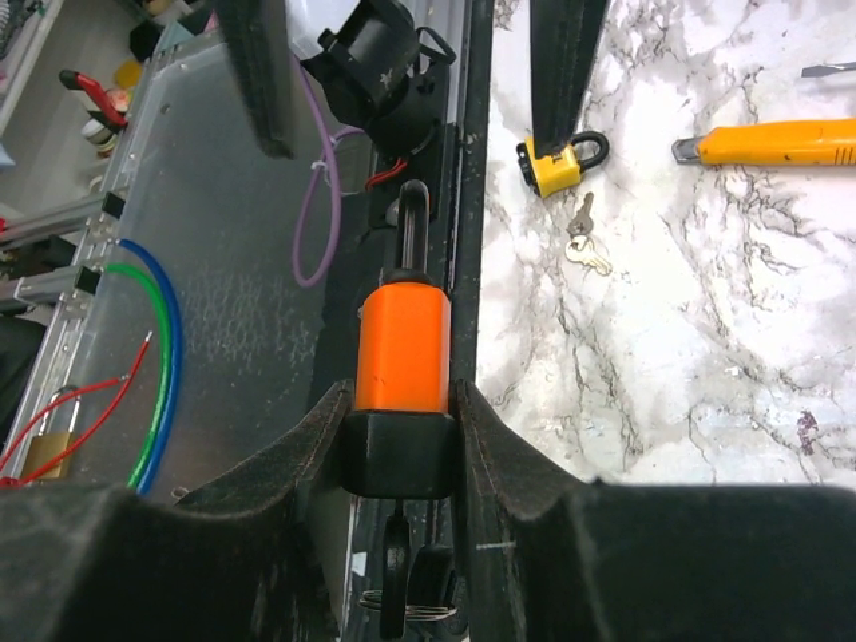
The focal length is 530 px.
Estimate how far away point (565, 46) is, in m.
0.116
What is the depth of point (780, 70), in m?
0.385
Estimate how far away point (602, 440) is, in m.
0.347
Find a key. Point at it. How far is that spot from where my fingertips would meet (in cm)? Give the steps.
Where the fingertips would meet: pixel (411, 393), depth ≈ 14.9 cm
Key: pixel (581, 250), depth ≈ 40.2 cm
Ahead = object depth − fingertip depth = 40.2 − 14.9 = 25.3 cm
Right of the fingertips ≈ 12.0 cm
Down from the fingertips ≈ -7.6 cm
Total distance = √(ahead² + right² + down²) = √(25.3² + 12.0² + (-7.6)²) = 29.0 cm
